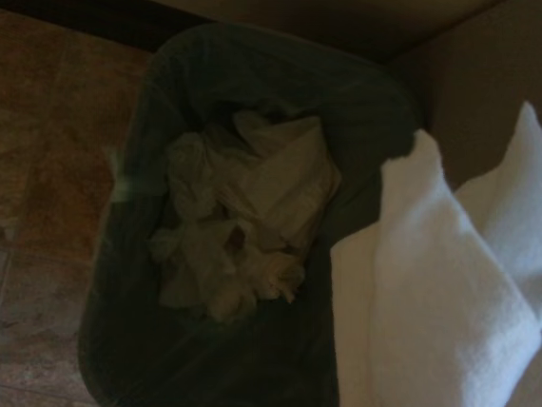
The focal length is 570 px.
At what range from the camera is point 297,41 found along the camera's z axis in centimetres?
50.6

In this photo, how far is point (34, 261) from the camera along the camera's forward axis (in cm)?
83.9

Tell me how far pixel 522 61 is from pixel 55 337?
72.7 cm

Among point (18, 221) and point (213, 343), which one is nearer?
point (213, 343)

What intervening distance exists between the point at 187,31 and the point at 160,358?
1.079ft

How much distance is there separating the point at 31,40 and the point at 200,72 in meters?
0.406

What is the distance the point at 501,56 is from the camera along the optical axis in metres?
0.442

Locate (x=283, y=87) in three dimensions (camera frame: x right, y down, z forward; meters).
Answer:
(0.012, -0.112, 0.549)

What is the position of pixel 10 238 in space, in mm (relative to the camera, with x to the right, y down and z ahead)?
(-375, 50, 833)

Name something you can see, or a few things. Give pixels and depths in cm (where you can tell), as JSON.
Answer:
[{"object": "trash bin", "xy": [250, 48], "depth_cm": 51.0}, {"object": "tissue", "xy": [458, 292]}]

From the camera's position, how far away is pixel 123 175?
499 millimetres

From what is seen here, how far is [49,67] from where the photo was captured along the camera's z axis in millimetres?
824

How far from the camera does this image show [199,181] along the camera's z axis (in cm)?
66.7

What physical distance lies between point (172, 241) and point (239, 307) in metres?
0.130

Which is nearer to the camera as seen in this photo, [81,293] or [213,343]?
[213,343]

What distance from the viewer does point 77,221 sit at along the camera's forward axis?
2.767 feet

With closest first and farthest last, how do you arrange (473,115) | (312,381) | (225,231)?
(473,115) → (312,381) → (225,231)

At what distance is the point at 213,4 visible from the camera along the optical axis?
69.0 centimetres
